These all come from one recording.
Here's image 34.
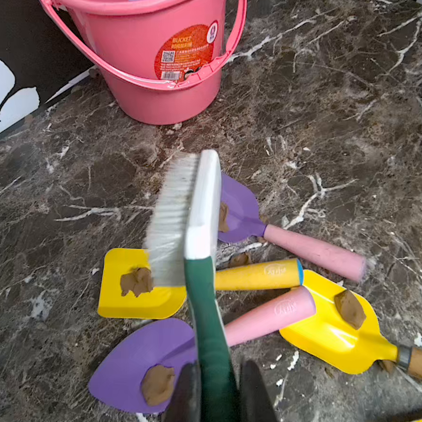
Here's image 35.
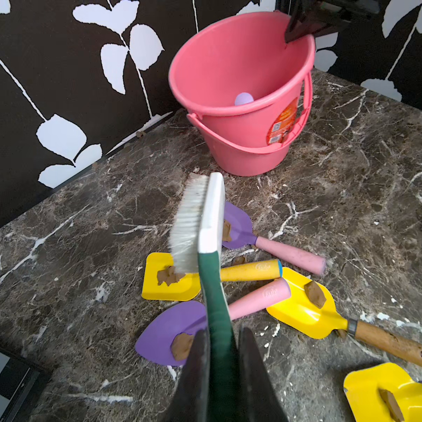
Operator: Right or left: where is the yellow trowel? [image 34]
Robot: left
